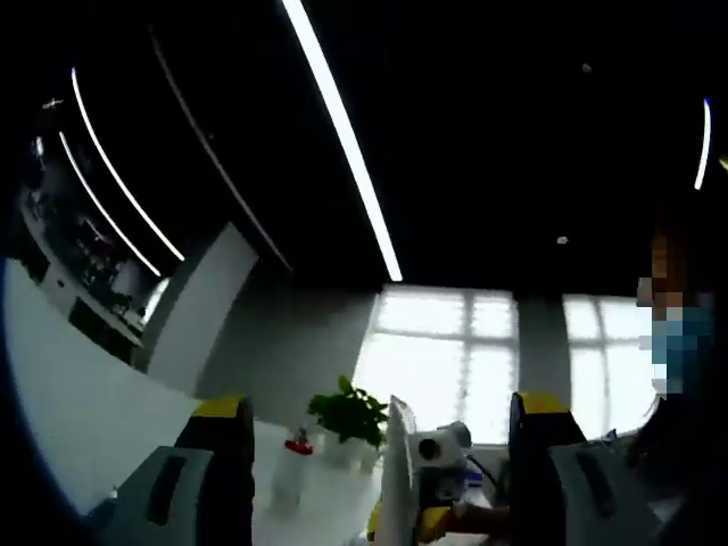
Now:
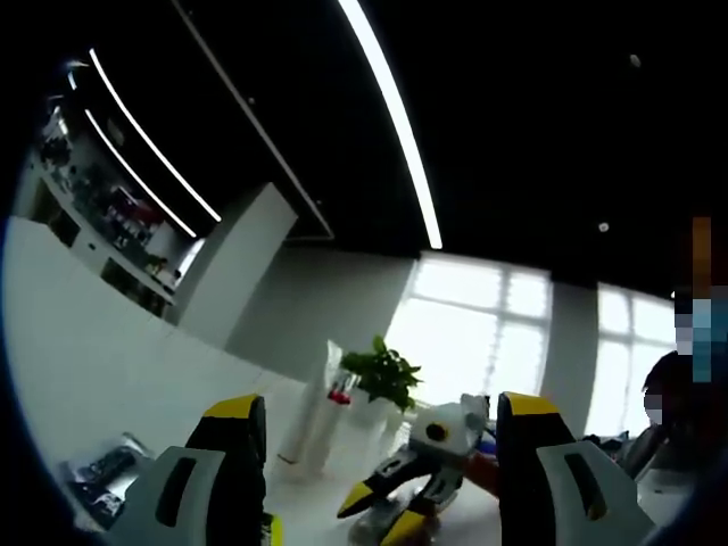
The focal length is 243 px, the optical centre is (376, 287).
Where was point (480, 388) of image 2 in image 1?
[454, 414]
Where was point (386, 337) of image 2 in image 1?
[353, 375]
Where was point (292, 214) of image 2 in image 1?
[253, 253]
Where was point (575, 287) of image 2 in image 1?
[539, 302]
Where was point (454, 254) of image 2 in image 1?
[415, 285]
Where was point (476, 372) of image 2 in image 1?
[447, 399]
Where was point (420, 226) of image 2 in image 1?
[379, 260]
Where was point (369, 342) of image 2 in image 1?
[335, 383]
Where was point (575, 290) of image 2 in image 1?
[539, 305]
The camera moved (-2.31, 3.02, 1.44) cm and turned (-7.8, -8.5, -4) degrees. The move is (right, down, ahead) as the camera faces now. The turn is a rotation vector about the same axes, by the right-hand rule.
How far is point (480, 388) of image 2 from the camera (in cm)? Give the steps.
Same point in image 1: (454, 414)
Lens distortion: too large to triangulate
Estimated depth ≈ 213.9 cm
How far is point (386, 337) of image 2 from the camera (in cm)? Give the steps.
Same point in image 1: (353, 375)
Lens distortion: small
Corrected for the turn = (353, 375) rotated by (7.8, 8.5, 4) degrees = (385, 338)
Disparity in x = 385 - 386 = -1 px, too small to triangulate
Estimated depth ≈ 273.5 cm
